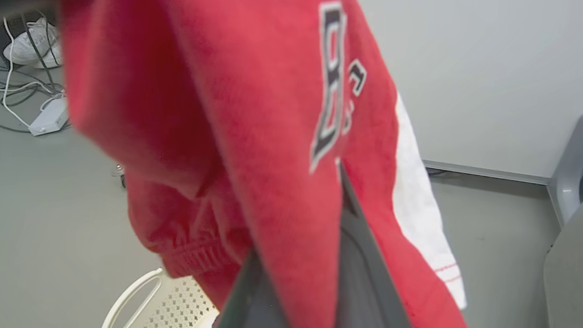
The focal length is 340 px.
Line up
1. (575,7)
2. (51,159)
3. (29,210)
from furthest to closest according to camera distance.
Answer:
(51,159), (29,210), (575,7)

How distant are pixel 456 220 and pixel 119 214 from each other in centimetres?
74.2

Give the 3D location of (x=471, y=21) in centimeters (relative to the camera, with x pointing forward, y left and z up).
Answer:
(50.2, -28.6, 22.8)

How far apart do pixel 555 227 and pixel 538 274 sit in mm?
133

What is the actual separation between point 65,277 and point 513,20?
3.032 ft

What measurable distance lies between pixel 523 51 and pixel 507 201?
0.347 meters

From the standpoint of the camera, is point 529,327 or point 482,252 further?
point 482,252

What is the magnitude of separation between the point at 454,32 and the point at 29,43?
1.617 m

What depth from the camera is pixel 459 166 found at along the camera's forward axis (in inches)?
27.09

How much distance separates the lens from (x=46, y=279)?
688 mm

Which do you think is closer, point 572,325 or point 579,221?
point 572,325

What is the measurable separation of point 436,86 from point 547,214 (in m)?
0.375

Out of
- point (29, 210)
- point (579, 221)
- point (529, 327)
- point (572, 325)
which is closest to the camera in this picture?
point (572, 325)

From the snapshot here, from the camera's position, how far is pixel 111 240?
0.746 metres

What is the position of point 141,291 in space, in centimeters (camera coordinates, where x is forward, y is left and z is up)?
(47.4, 20.3, -17.1)

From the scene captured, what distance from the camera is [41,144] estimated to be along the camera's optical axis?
1062 millimetres

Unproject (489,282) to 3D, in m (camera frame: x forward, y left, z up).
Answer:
(0.575, -0.351, -0.210)

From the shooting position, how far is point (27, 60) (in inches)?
56.45

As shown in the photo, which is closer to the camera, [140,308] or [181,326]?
[140,308]

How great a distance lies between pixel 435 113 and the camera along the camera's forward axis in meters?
0.631

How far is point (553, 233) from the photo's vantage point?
0.628 metres

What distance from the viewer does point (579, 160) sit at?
58.0 cm

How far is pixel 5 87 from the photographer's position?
1.399 m
